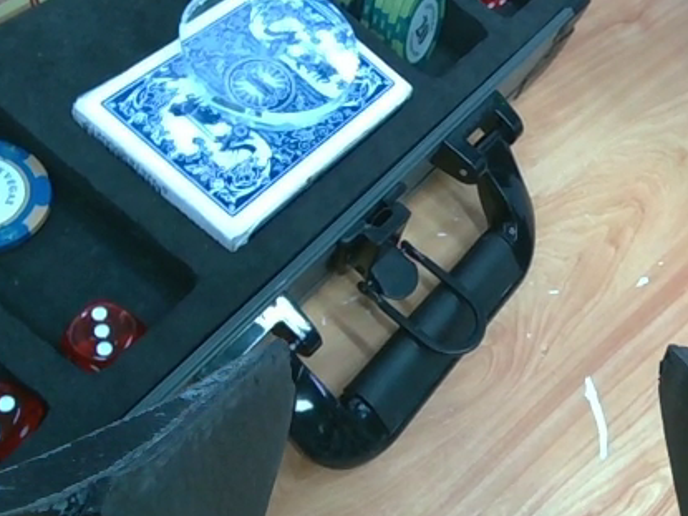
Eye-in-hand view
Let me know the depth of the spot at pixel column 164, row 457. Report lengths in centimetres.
9.3
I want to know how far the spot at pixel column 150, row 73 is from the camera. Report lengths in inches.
9.6
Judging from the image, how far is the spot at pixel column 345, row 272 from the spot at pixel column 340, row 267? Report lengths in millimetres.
8
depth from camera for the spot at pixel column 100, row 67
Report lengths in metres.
0.250
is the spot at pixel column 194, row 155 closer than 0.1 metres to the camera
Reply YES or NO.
NO
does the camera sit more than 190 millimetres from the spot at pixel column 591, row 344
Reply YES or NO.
YES
